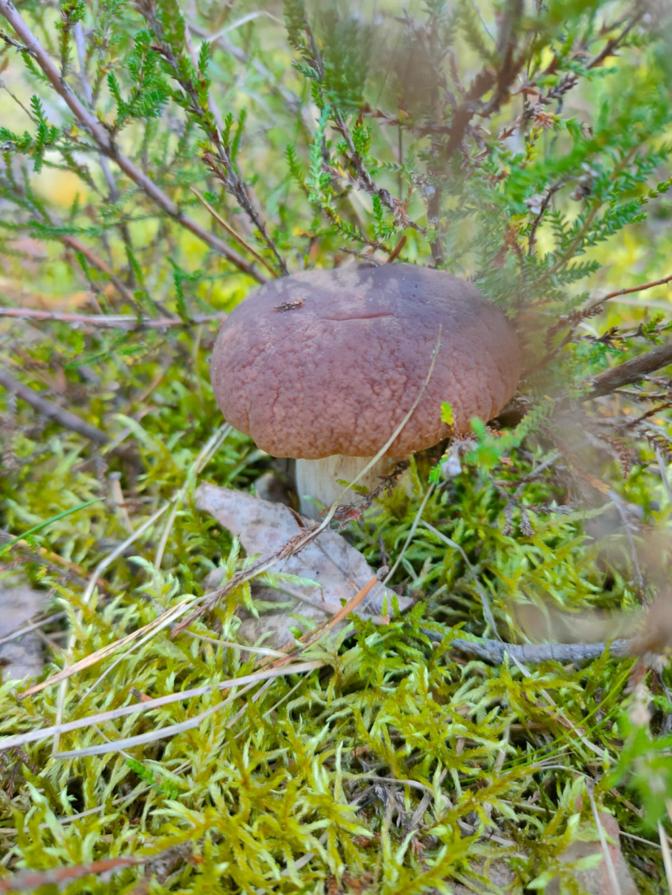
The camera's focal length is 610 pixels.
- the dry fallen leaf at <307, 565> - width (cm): 4
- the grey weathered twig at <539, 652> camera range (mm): 148
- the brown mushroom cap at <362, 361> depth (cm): 14
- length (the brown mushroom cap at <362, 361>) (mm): 72
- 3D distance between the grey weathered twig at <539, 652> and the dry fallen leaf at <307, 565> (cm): 6
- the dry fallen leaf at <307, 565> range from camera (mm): 166
